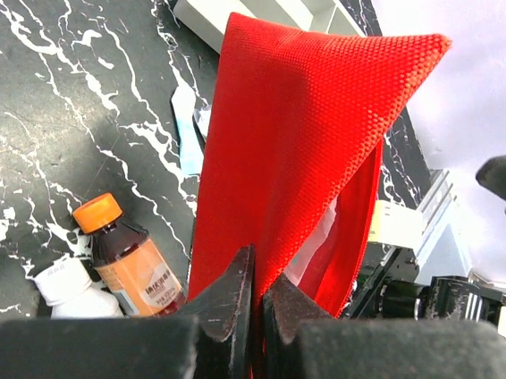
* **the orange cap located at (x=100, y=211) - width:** 0.019 metres.
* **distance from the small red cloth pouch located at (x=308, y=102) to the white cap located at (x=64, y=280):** 0.199 metres.
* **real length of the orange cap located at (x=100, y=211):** 0.028 metres.
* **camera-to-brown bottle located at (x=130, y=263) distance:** 0.237 metres.
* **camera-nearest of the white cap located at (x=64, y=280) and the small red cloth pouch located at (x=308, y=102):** The small red cloth pouch.
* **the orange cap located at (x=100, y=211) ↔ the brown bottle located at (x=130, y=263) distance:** 0.040 metres.
